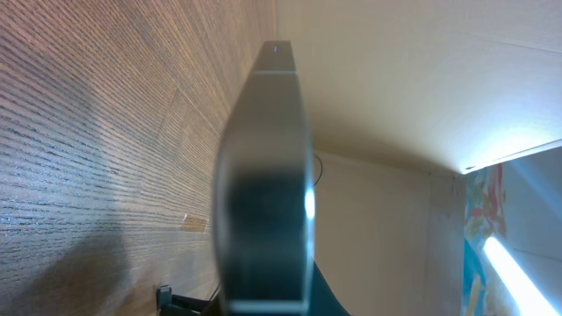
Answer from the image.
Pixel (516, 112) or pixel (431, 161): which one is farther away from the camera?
Pixel (431, 161).
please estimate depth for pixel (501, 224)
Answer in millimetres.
2507 mm.
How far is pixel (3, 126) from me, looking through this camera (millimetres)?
98 mm.
